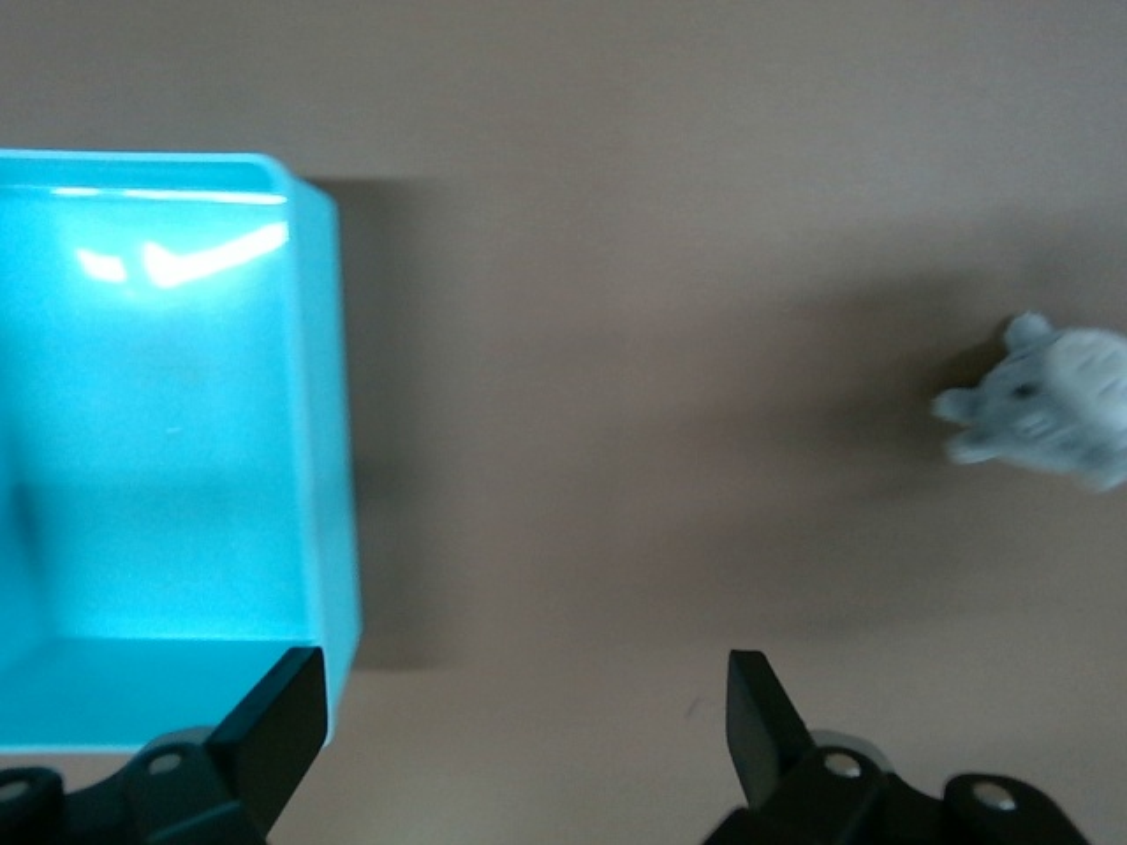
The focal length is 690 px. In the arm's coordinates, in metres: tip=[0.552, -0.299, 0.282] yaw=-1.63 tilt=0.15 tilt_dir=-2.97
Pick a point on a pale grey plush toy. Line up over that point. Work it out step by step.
Pale grey plush toy: pixel (1046, 412)
Going straight down, the gripper lands at: (537, 423)
Offset right in the picture ~ 0.286 m
Offset up in the picture ~ 0.015 m
Picture right, in the arm's axes = (cos(yaw), sin(yaw)) = (cos(-1.63), sin(-1.63)) = (-0.059, -0.998)
Picture up, in the arm's axes = (-sin(yaw), cos(yaw)) = (0.998, -0.059)
Move = offset right * picture right + offset up * picture up = 0.286 * (-0.059, -0.998) + 0.015 * (0.998, -0.059) = (-0.002, -0.286) m
New position = tip + move = (0.552, -0.299) + (-0.002, -0.286) = (0.550, -0.585) m
Distance to move = sqrt((-0.002)**2 + (-0.286)**2) = 0.286 m
Already lined up (within 0.02 m)? 0.286 >= 0.02, so no
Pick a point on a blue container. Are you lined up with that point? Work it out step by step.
Blue container: pixel (178, 537)
Going straight down, the gripper lands at: (537, 423)
Offset right in the picture ~ -0.245 m
Offset up in the picture ~ -0.075 m
Picture right, in the arm's axes = (cos(yaw), sin(yaw)) = (cos(-1.63), sin(-1.63)) = (-0.059, -0.998)
Picture up, in the arm's axes = (-sin(yaw), cos(yaw)) = (0.998, -0.059)
Move = offset right * picture right + offset up * picture up = -0.245 * (-0.059, -0.998) + (-0.075) * (0.998, -0.059) = (-0.060, 0.249) m
New position = tip + move = (0.552, -0.299) + (-0.060, 0.249) = (0.492, -0.050) m
Distance to move = sqrt((-0.060)**2 + 0.249**2) = 0.256 m
Lined up (within 0.02 m)? 0.256 >= 0.02, so no
